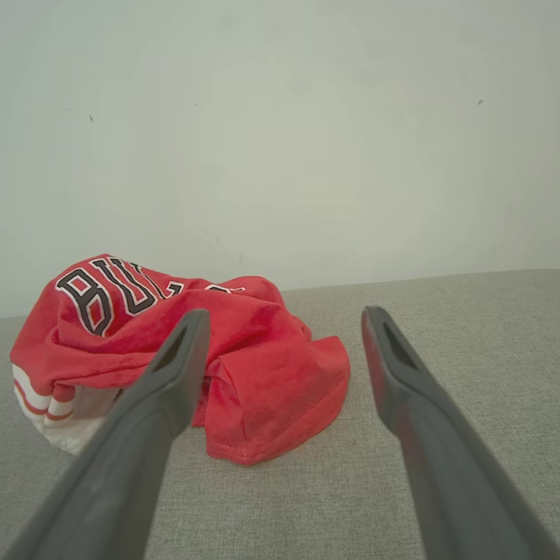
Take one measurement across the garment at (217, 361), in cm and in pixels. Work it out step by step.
True size ≈ 24.2 cm
Edges: (13, 348), (348, 370)
Size in pixels = √((348 - 13)² + (370 - 348)²) = 336 px
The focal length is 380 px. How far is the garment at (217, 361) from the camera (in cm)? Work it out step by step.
Depth = focal length × true size / size in pixels = 380 × 24.2 / 336 = 27.4 cm
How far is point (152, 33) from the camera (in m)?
0.513
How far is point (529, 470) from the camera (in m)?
0.216
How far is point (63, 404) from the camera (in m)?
0.231
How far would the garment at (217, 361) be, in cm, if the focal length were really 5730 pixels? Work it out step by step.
Depth = focal length × true size / size in pixels = 5730 × 24.2 / 336 = 412.7 cm
